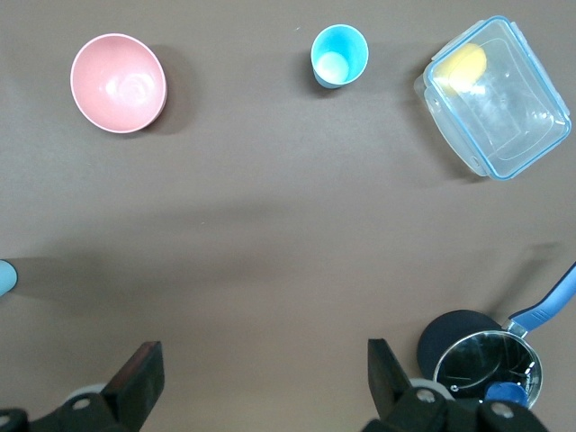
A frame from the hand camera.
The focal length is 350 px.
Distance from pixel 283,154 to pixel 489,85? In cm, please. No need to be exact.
31 cm.
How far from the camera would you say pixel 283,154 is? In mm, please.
555 mm.
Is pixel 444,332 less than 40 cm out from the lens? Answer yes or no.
No.
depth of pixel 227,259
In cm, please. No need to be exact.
59 cm.
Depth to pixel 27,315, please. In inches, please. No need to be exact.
24 in.
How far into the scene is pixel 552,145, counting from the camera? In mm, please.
493 mm.
